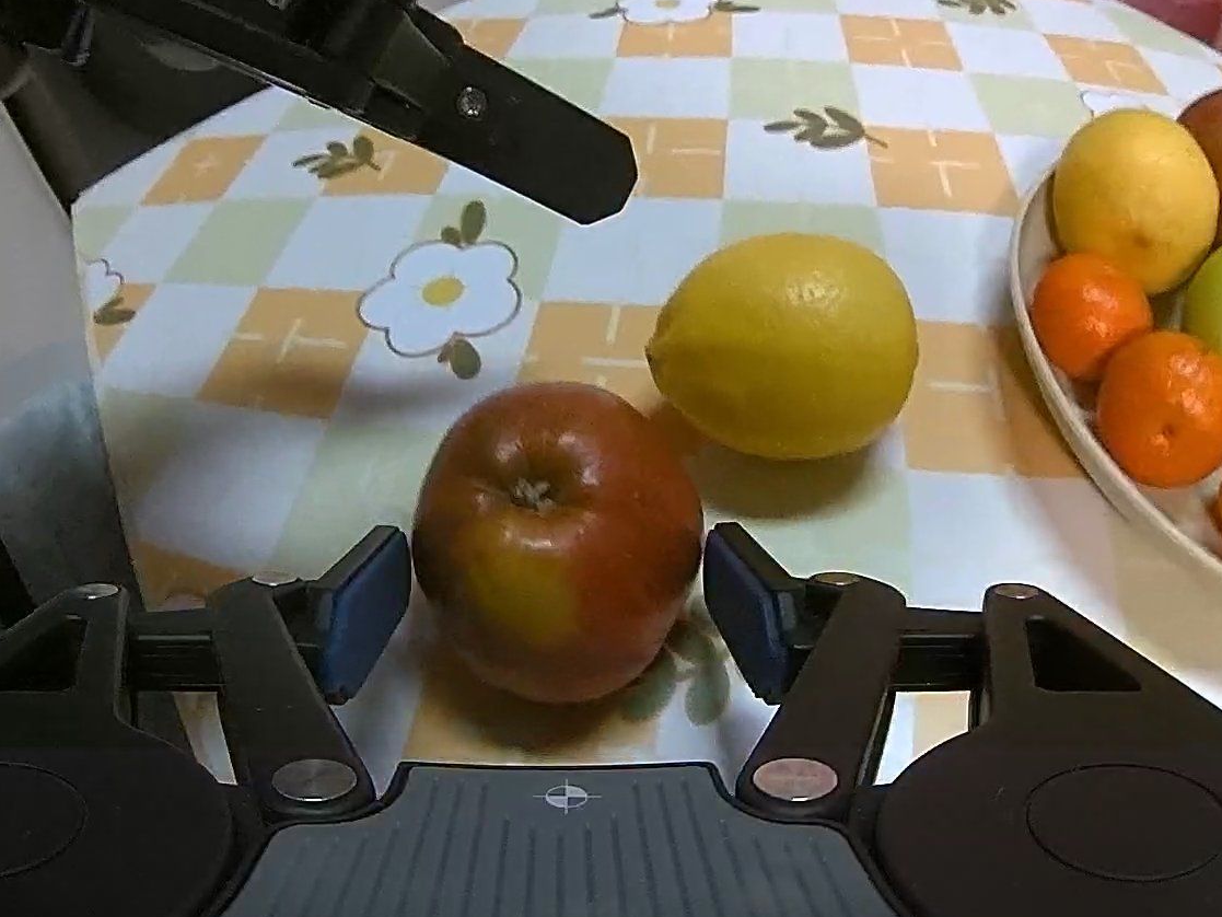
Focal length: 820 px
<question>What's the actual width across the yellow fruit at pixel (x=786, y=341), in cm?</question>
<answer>6.0 centimetres</answer>
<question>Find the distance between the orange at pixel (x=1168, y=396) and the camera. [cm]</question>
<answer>15.2 centimetres</answer>
